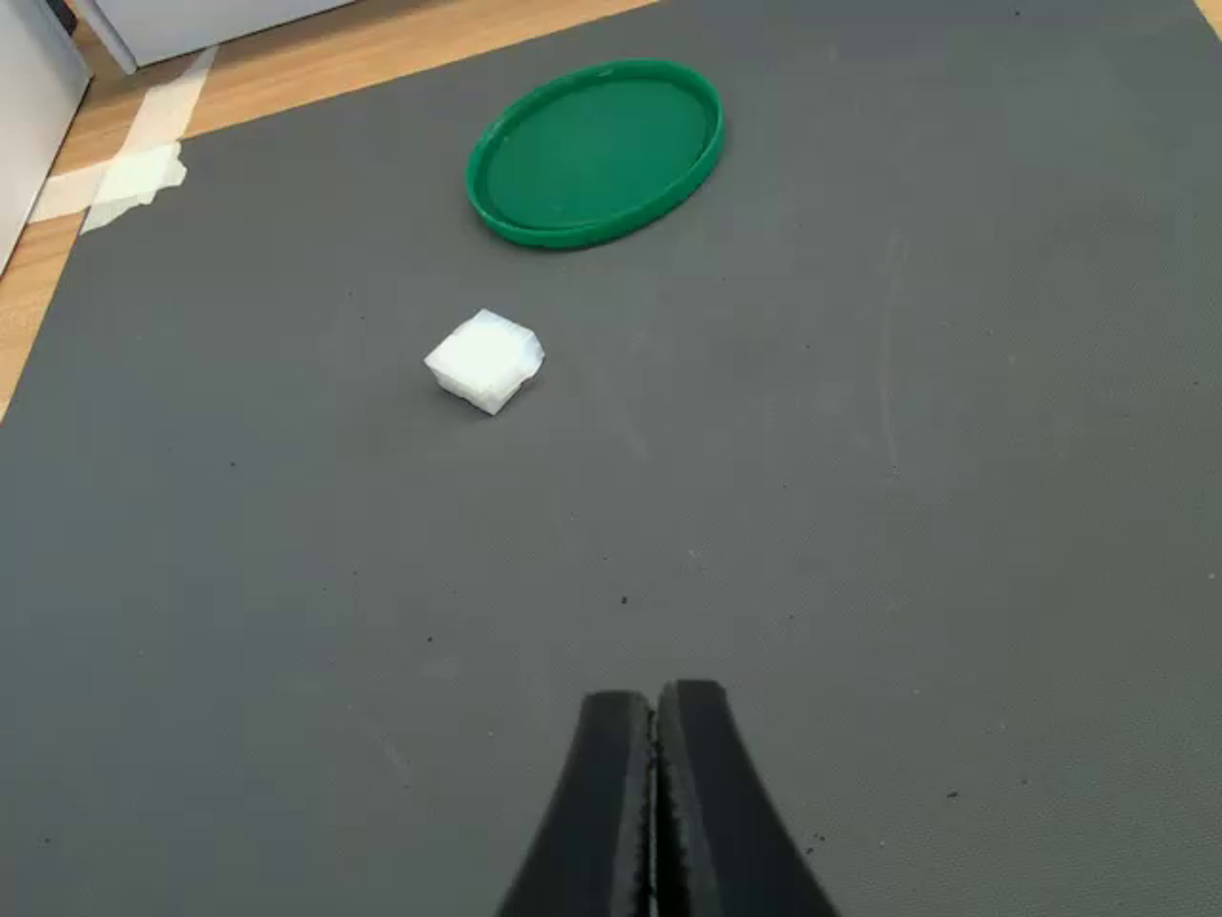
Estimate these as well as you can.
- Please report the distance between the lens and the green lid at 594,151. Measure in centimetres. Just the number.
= 37.6
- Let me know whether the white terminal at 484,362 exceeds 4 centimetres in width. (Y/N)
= N
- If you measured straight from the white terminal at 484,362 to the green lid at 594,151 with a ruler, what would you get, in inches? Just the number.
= 3.9
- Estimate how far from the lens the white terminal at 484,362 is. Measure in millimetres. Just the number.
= 317
